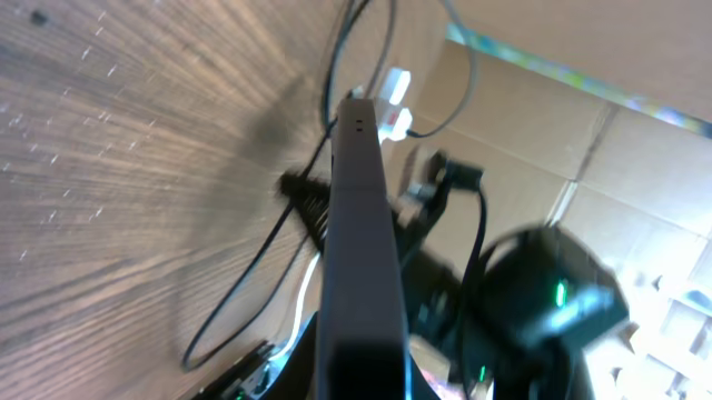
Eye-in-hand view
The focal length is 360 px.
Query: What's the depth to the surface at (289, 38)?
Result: 265 mm.
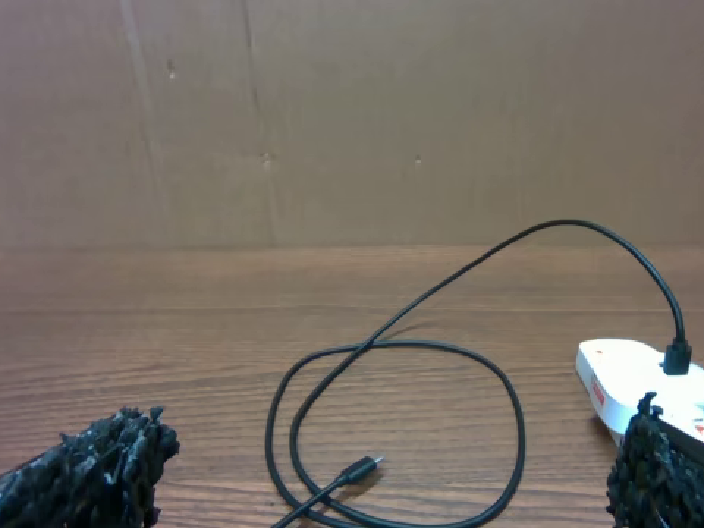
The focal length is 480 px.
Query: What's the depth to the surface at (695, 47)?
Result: 493 mm.
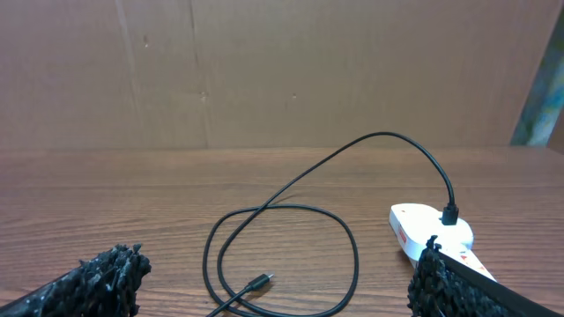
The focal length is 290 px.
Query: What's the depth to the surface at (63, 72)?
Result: 590 mm.
